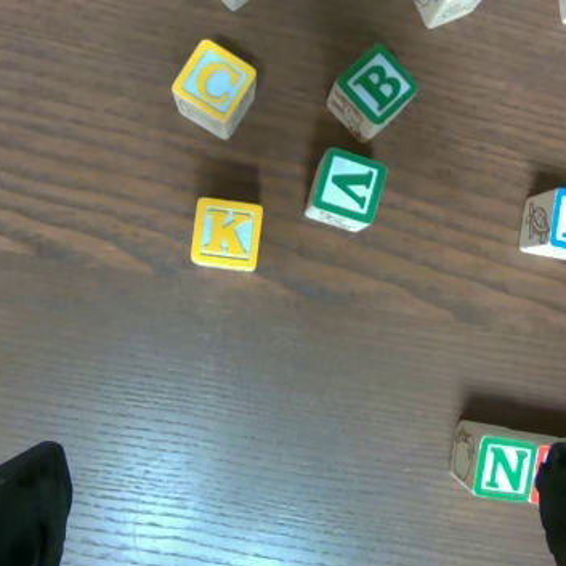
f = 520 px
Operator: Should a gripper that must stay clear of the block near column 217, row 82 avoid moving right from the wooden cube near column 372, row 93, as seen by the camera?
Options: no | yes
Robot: no
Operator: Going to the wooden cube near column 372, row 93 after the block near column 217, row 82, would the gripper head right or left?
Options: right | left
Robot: right
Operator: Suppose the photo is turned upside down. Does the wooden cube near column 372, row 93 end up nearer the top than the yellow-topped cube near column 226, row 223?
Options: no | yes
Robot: no
